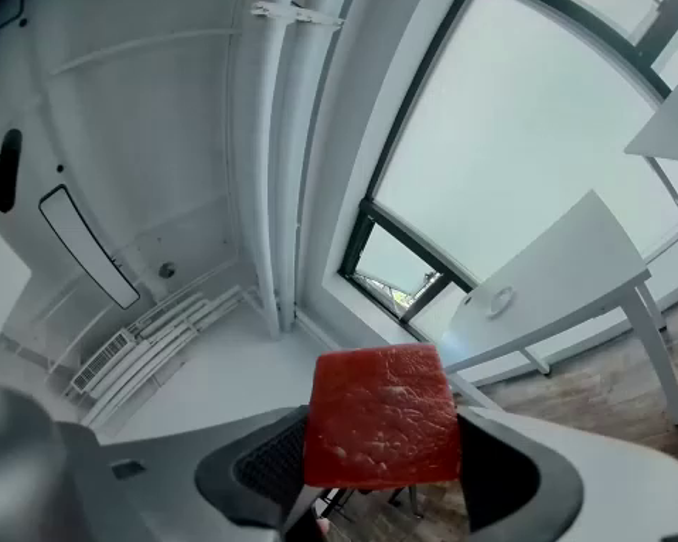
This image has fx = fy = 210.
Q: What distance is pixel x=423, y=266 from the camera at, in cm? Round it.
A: roughly 152 cm
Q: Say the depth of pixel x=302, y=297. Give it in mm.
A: roughly 2415 mm
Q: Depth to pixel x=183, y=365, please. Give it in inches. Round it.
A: roughly 82 in
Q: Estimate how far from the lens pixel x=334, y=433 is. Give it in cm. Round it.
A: roughly 7 cm
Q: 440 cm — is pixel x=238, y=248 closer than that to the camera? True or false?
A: true
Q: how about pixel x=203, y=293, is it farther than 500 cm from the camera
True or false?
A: false
